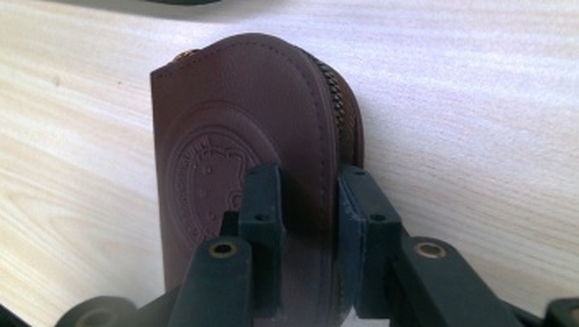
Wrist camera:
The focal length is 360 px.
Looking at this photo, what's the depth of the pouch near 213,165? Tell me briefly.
The scene depth at the pouch near 213,165 is 11.6 cm.

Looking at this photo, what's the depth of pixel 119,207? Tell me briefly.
The scene depth at pixel 119,207 is 18.6 cm.

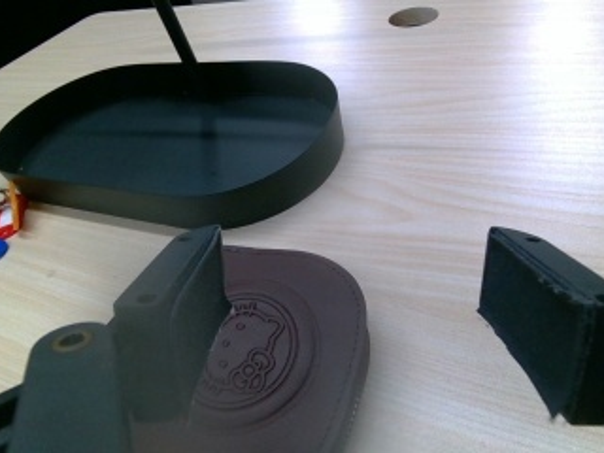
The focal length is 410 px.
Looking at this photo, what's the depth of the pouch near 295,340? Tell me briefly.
The scene depth at the pouch near 295,340 is 16.1 cm.

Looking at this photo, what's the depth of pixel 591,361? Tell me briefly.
The scene depth at pixel 591,361 is 6.5 cm.

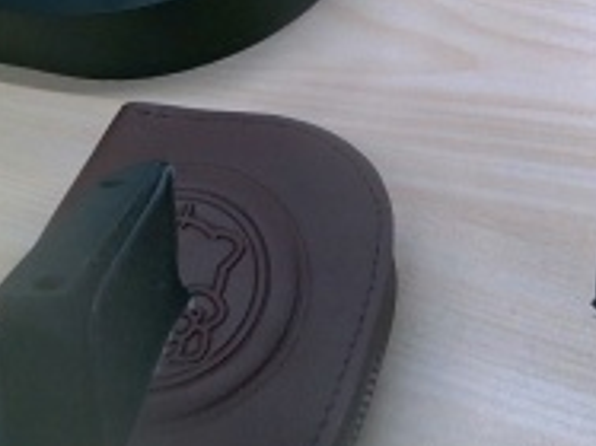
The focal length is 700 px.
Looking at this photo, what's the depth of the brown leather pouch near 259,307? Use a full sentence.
The scene depth at the brown leather pouch near 259,307 is 15.0 cm.

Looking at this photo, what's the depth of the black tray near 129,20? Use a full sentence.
The scene depth at the black tray near 129,20 is 21.2 cm.

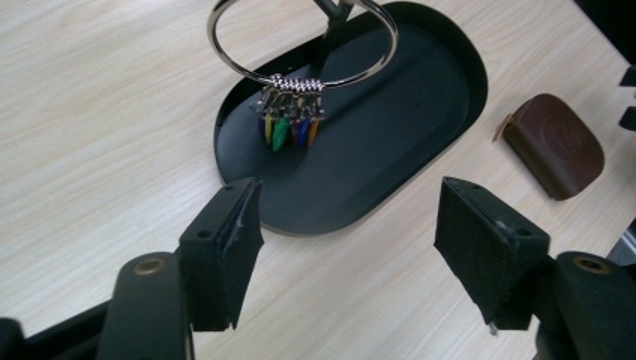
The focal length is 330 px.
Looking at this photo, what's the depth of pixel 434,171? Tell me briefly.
The scene depth at pixel 434,171 is 32.5 cm.

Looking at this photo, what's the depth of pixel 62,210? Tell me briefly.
The scene depth at pixel 62,210 is 23.9 cm.

